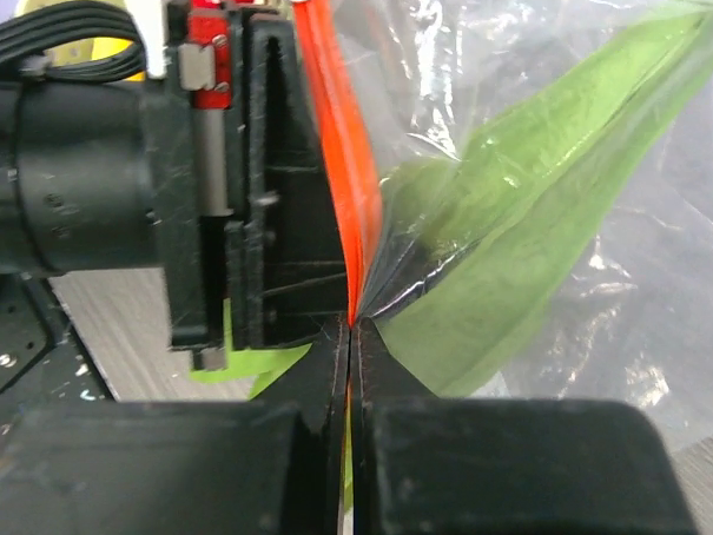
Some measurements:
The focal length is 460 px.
Q: At what distance from the camera does the point at (626, 211) appear, in millimetres? Answer in JSON.
A: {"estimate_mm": 269}
Q: Please give distance of the point at (318, 395) from the point at (304, 395). Answer in millimetres. Answer in JSON.
A: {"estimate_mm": 3}
Q: How big is the depth gap between the point at (85, 330) and the point at (335, 367), in millimetres? Answer in JSON.
A: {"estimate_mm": 259}
Q: hey which is further back, the point at (348, 349) or the point at (318, 395)
Answer in JSON.
A: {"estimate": "point at (348, 349)"}
Q: Find the distance between the point at (72, 394) and the camera. Answer in millimetres. Answer in JSON.
A: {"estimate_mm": 346}
